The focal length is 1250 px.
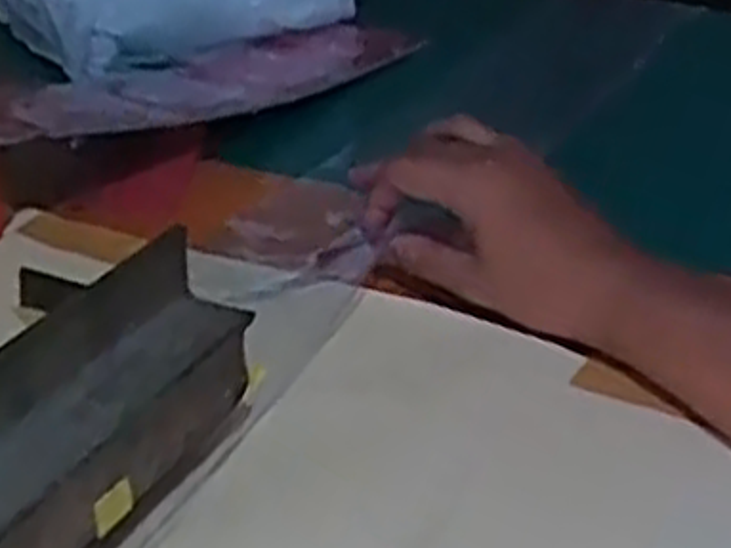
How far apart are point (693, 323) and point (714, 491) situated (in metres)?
0.08

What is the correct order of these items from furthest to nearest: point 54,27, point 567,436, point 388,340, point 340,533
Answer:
1. point 54,27
2. point 388,340
3. point 567,436
4. point 340,533

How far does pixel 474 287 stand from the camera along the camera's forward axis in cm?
63.0

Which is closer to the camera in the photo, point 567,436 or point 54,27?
point 567,436

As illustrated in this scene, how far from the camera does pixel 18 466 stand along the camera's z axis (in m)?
0.43

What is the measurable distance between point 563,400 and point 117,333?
208mm

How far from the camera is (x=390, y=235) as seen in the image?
662mm

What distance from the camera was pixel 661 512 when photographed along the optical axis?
0.51 m

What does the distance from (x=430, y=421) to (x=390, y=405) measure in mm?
21

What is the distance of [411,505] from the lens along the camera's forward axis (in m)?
0.50

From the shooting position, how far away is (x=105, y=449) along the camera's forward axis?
1.487ft

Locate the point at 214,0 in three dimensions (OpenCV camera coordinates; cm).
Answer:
(-12.0, -21.6, 99.7)

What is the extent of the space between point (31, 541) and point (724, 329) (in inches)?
12.37

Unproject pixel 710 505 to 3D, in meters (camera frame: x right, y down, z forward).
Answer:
(0.141, 0.094, 0.512)

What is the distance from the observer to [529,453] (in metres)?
0.53

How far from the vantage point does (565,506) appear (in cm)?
50.6

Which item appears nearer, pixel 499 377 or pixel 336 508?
pixel 336 508

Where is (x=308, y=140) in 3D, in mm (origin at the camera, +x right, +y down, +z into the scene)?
(-46, -108, 1016)

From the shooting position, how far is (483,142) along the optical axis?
64.4cm

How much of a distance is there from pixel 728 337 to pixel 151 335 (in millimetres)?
255

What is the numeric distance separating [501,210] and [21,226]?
289mm

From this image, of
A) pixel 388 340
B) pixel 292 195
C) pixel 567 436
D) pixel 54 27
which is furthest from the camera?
pixel 54 27

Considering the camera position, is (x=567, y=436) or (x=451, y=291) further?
(x=451, y=291)
